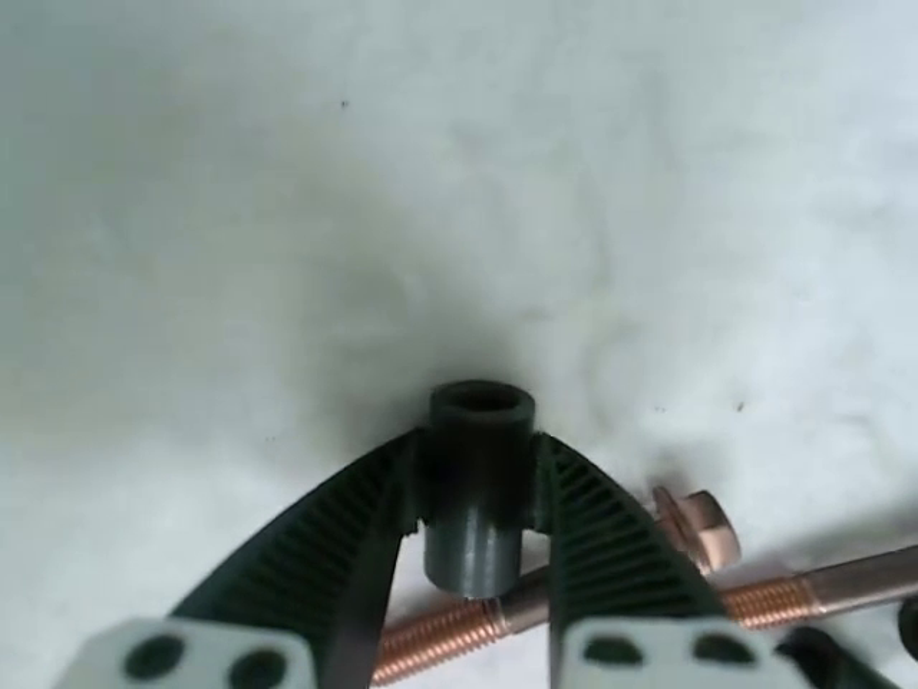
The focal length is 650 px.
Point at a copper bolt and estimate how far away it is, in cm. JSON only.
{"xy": [438, 639], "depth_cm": 14.9}
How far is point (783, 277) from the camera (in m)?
0.14
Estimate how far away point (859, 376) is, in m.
0.15
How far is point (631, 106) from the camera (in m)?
0.12
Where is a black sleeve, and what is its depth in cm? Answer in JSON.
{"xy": [479, 497], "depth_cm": 12.0}
